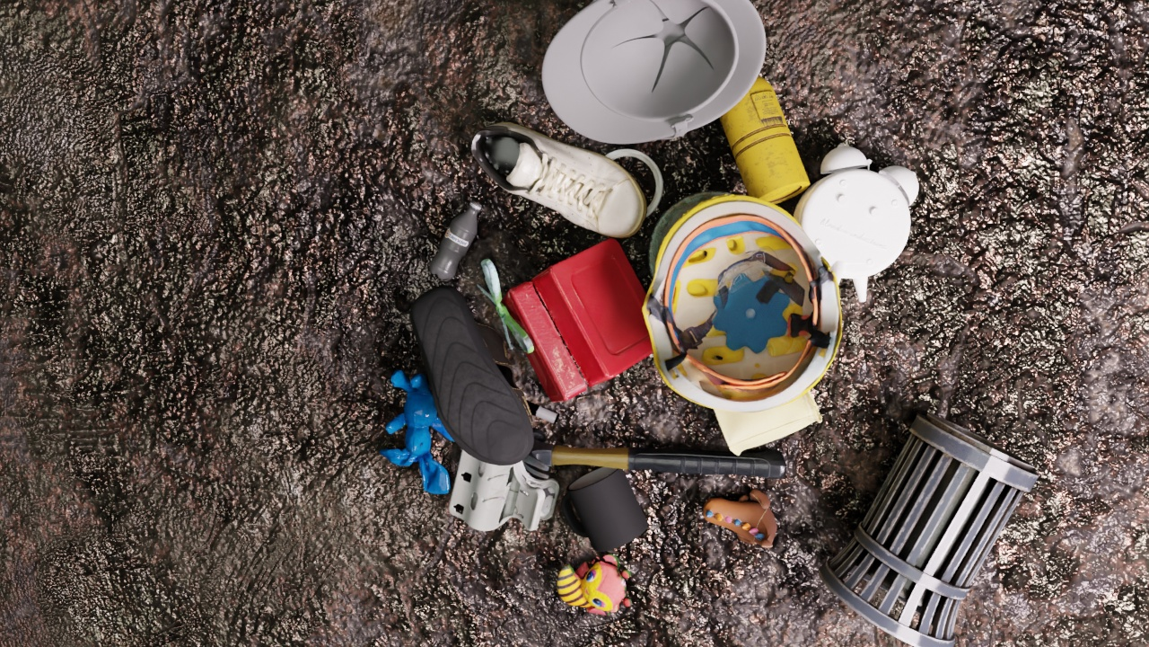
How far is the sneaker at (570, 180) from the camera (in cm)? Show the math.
Opposite edges: (475, 134), (645, 215)
Physical size across the view ≈ 23.0 cm
Size in the image = √((645 − 475)² + (215 − 134)²) = 188 px
Focal length ≈ 820 px
Distance from the camera = focal length × physical size / size in the image = 820 × 23.0 / 188 = 100.3 cm
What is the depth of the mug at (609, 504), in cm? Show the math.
Opposite edges: (582, 476), (618, 547)
Physical size across the view ≈ 10.5 cm
Size in the image = √((618 − 582)² + (547 − 476)²) = 80 px
Distance from the camera = focal length × physical size / size in the image = 820 × 10.5 / 80 = 107.6 cm
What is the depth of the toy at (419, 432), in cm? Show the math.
Opposite edges: (396, 371), (446, 493)
Physical size across the view ≈ 18.0 cm
Size in the image = √((446 − 396)² + (493 − 371)²) = 132 px
Distance from the camera = focal length × physical size / size in the image = 820 × 18.0 / 132 = 111.8 cm
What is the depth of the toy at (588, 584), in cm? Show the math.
Opposite edges: (557, 575), (630, 575)
Physical size across the view ≈ 9.8 cm
Size in the image = 630 − 557 = 73 px
Distance from the camera = focal length × physical size / size in the image = 820 × 9.8 / 73 = 110.1 cm
